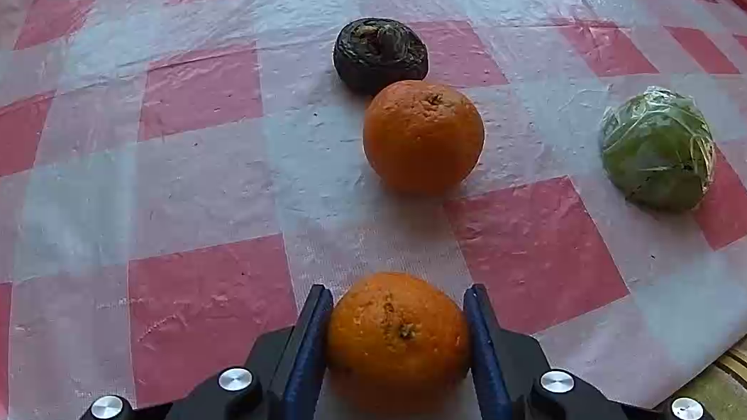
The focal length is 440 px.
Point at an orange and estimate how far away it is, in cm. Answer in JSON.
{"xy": [397, 334], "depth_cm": 9.4}
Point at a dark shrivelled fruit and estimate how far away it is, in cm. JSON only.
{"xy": [380, 55], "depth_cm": 17.3}
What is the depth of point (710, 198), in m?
0.175
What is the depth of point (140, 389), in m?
0.105
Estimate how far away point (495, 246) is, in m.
0.148
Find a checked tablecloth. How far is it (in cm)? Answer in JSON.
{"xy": [115, 118], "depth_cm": 16.4}
